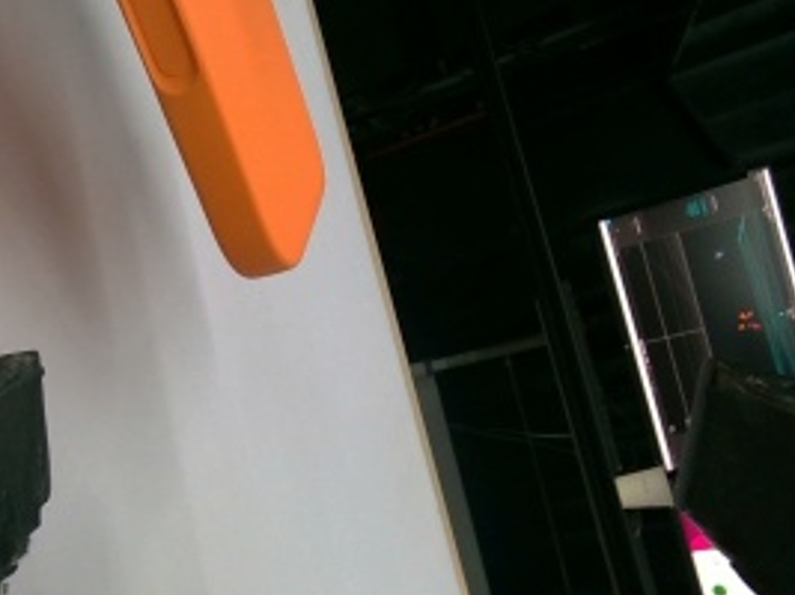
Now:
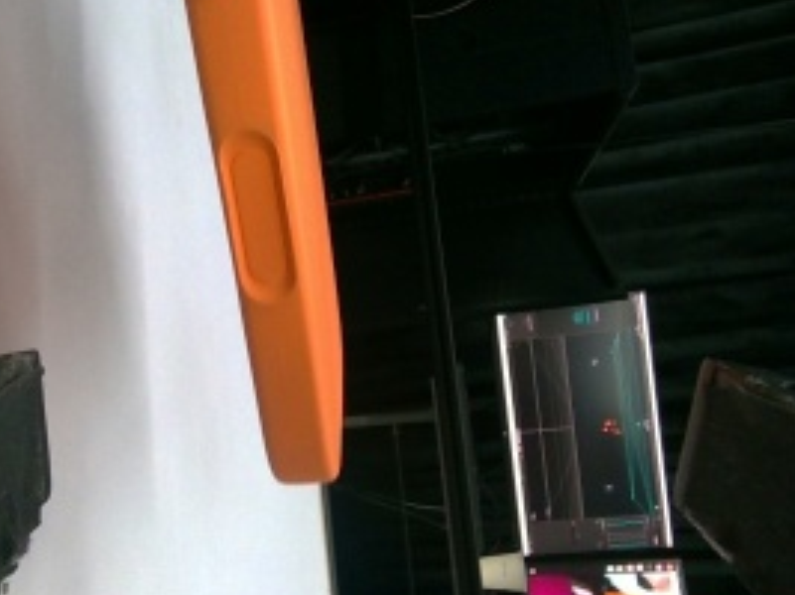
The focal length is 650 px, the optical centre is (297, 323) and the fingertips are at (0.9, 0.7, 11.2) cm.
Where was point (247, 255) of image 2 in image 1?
[151, 52]
